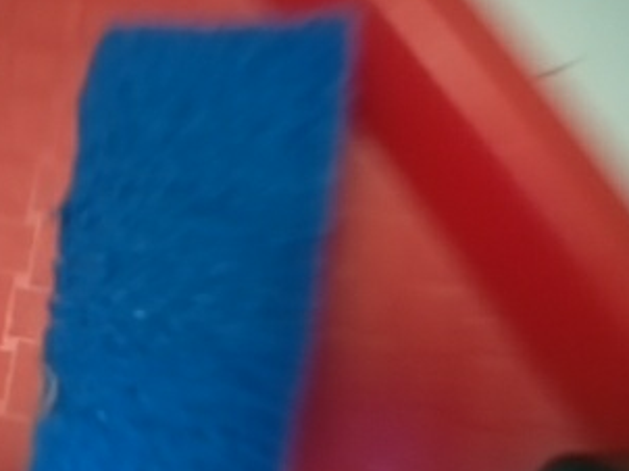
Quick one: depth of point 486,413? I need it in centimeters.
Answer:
About 9.0 centimeters
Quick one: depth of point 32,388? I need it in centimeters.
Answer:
About 8.4 centimeters
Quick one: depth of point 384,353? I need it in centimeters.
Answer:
About 9.0 centimeters
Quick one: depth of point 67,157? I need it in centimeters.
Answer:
About 9.0 centimeters
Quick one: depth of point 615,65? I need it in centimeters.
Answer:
About 10.6 centimeters
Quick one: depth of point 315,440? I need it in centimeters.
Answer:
About 8.6 centimeters
